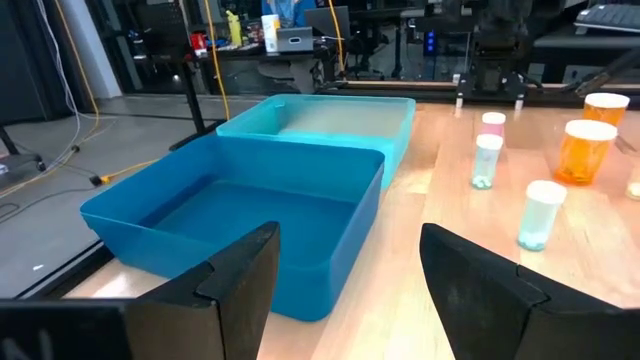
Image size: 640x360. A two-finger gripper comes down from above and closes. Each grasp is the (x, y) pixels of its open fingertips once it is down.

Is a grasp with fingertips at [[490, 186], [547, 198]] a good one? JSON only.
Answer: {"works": false, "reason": "misses"}

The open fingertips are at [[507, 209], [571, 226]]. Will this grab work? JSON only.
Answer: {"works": true}

